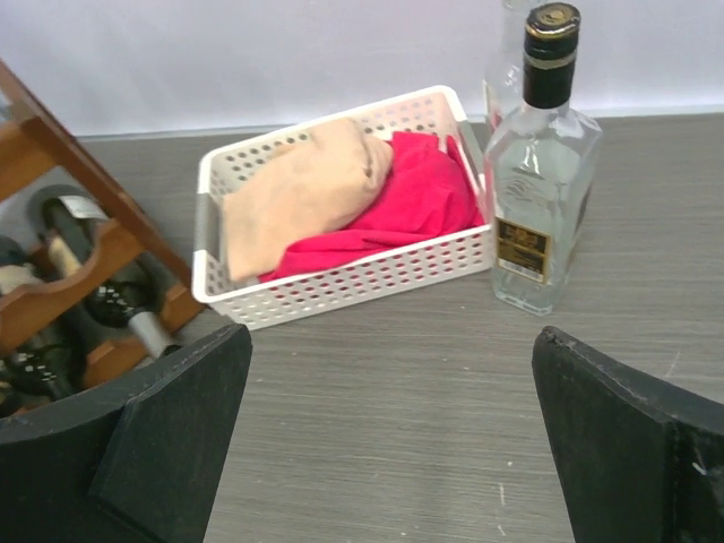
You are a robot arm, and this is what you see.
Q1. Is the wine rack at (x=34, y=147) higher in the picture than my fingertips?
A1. yes

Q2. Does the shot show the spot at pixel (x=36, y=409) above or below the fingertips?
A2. below

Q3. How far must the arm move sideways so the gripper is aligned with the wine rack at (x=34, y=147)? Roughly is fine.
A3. 0.25m to the left

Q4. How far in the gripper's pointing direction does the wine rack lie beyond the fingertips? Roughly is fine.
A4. approx. 0.21m

